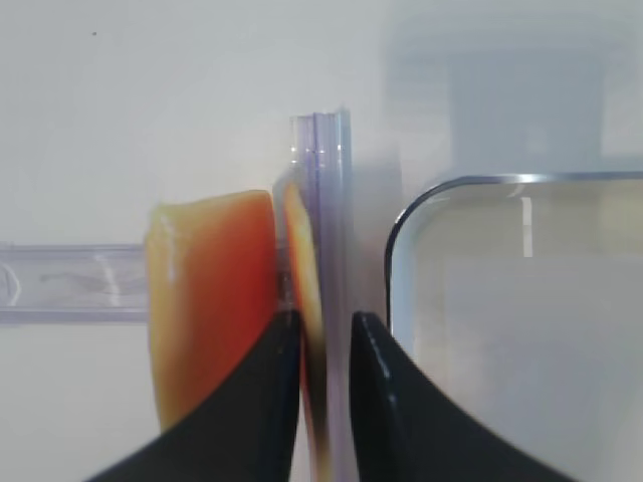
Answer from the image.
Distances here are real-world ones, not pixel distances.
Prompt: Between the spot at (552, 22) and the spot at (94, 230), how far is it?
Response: roughly 195 millimetres

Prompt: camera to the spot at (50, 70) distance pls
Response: roughly 203 millimetres

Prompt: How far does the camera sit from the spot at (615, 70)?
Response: roughly 169 millimetres

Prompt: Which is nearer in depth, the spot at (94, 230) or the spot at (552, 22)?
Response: the spot at (552, 22)

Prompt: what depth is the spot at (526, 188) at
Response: roughly 180 millimetres

